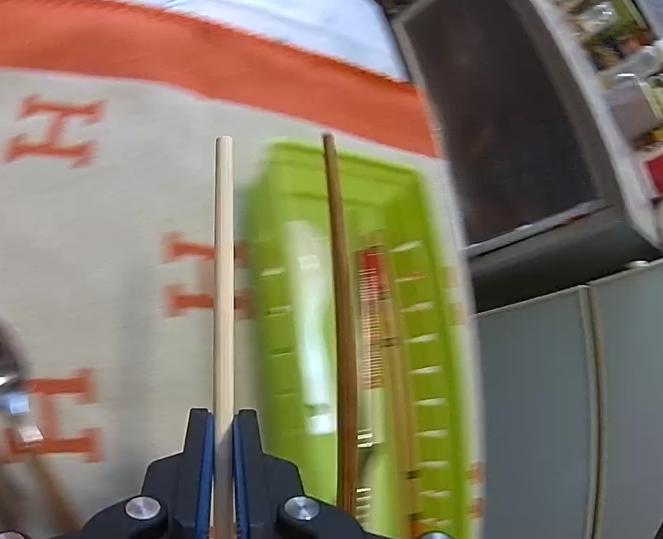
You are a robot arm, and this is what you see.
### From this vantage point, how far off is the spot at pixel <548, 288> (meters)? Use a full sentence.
The estimated depth of the spot at pixel <548, 288> from the camera is 0.679 m.

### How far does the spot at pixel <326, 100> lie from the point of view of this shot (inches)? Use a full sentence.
The range from the camera to the spot at pixel <326, 100> is 12.4 in.

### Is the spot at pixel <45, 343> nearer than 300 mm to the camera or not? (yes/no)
yes

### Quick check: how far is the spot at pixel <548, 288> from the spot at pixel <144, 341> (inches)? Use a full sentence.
Measured point to point, the spot at pixel <548, 288> and the spot at pixel <144, 341> are 26.3 in apart.

